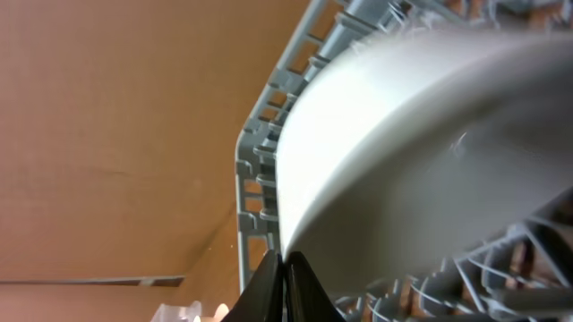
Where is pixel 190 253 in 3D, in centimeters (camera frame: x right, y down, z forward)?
(-31.7, 31.7, 97.9)

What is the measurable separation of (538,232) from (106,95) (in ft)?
1.768

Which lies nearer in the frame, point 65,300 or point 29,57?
point 29,57

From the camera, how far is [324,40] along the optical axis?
1.182 ft

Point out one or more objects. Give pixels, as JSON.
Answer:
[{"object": "blurred bowl", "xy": [421, 152]}]

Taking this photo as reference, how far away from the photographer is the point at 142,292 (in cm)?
129.1

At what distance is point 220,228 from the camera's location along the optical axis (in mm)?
787

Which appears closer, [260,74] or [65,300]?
[260,74]

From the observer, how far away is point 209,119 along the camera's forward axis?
527 millimetres

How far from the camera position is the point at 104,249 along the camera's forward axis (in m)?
0.850

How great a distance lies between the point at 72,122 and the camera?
0.483m

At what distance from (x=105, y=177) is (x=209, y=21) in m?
0.411

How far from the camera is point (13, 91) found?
1.393 ft

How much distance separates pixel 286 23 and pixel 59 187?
570 millimetres

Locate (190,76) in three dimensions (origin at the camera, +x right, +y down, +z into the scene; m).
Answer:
(-0.146, -0.131, 0.453)

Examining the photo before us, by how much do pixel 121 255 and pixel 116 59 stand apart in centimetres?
71.2

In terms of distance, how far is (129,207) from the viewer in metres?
0.702

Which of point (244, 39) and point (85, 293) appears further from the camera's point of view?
point (85, 293)
